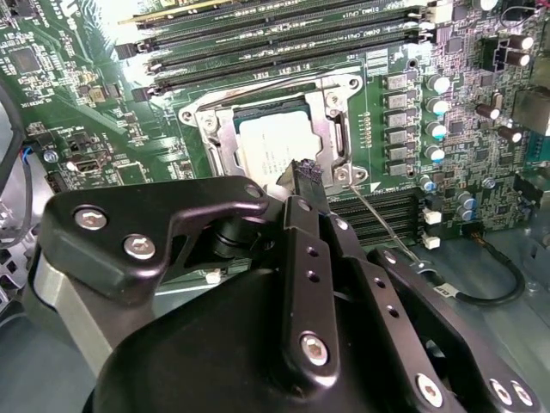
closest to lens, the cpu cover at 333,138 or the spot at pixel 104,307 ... The spot at pixel 104,307
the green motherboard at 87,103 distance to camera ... 19 centimeters
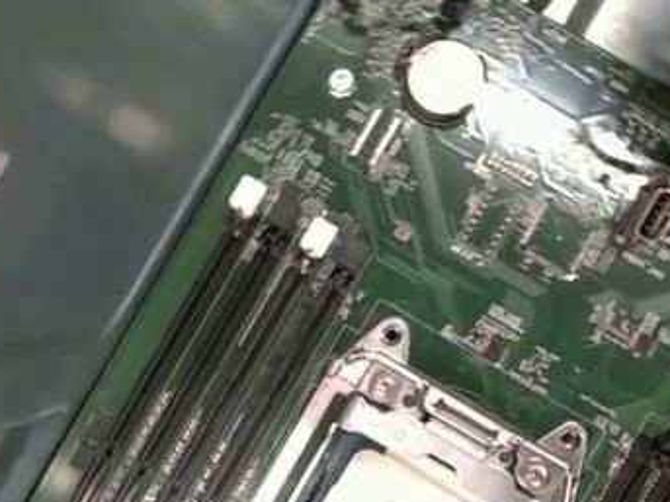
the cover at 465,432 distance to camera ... 20 centimeters
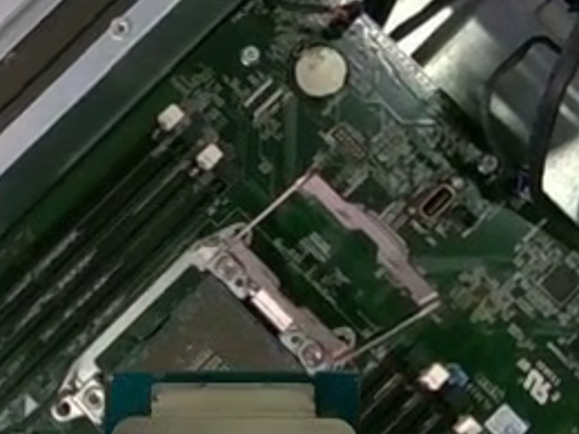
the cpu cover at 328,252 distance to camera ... 35 centimeters
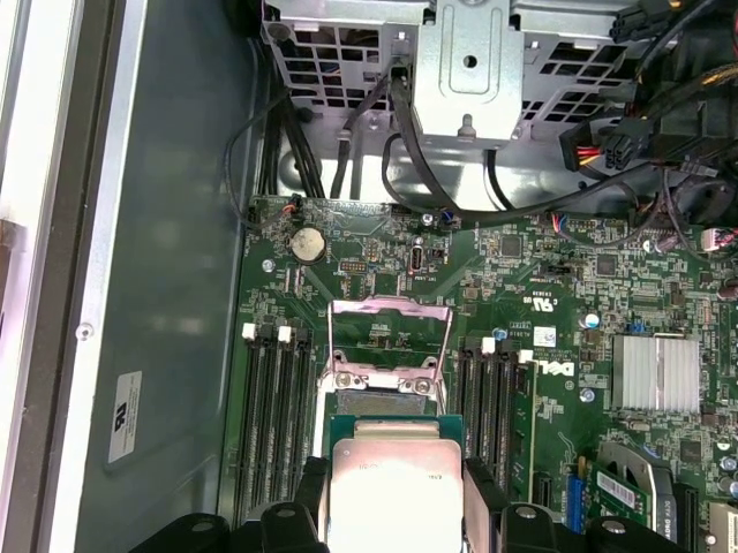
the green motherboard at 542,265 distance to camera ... 28 centimeters
